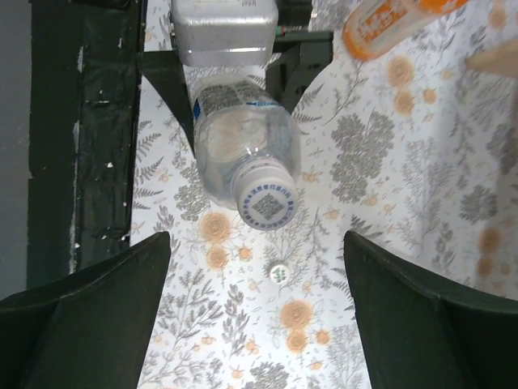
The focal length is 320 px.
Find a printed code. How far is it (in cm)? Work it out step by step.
Position in the image: (269, 206)
Opposite edges: (261, 199), (275, 214)
Apparent span = sqrt((275 - 261)**2 + (214 - 199)**2) = 21 px
Real span ~ 1.0 cm
Depth = focal length * real span / apparent span = 320 * 1.0 / 21 = 15.2 cm
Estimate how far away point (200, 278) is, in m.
0.431
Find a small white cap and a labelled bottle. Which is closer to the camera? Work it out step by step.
Small white cap: pixel (263, 185), depth ~ 14.5 cm
Labelled bottle: pixel (247, 137), depth ~ 18.0 cm
Comparison: 14.5 < 18.0
Closer: small white cap
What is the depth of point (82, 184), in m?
0.400
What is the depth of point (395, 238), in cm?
45.9
